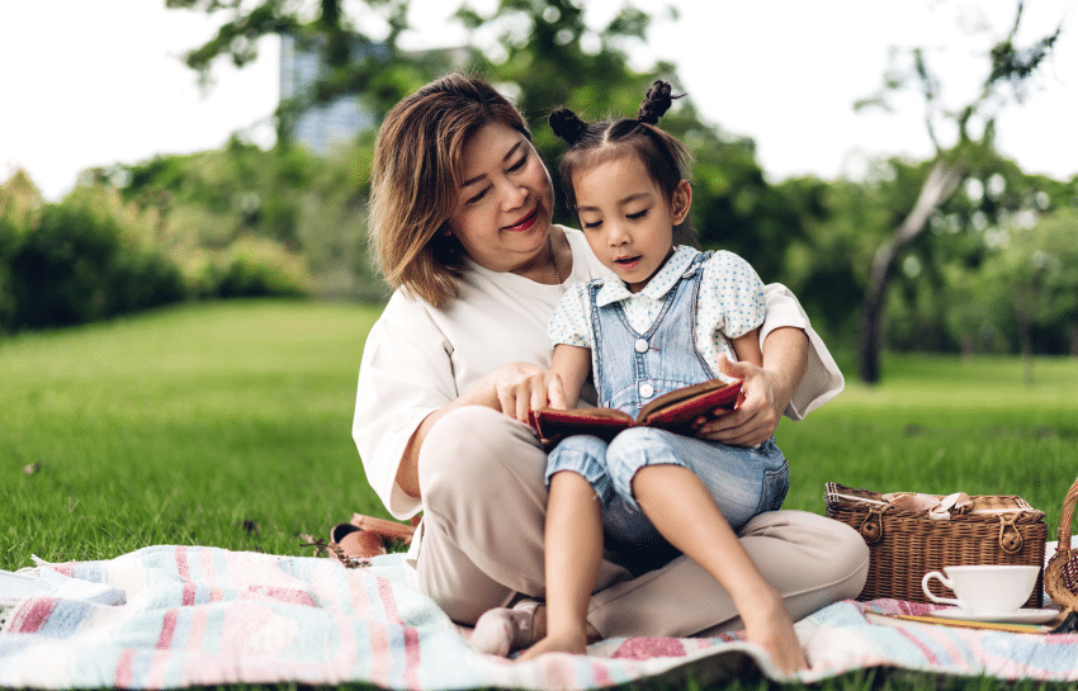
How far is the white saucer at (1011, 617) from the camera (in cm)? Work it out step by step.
Edge pixels: (929, 613), (1058, 613)
Physical size ≈ 32.1 cm
Apparent size = 1058 - 929 = 129 px
Focal length ≈ 920 px
Distance = focal length * physical size / apparent size = 920 * 32.1 / 129 = 228.9 cm
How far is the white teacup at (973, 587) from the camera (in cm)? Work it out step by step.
Edge pixels: (922, 586), (1034, 586)
Physical size ≈ 28.3 cm
Apparent size = 1034 - 922 = 112 px
Distance = focal length * physical size / apparent size = 920 * 28.3 / 112 = 232.5 cm
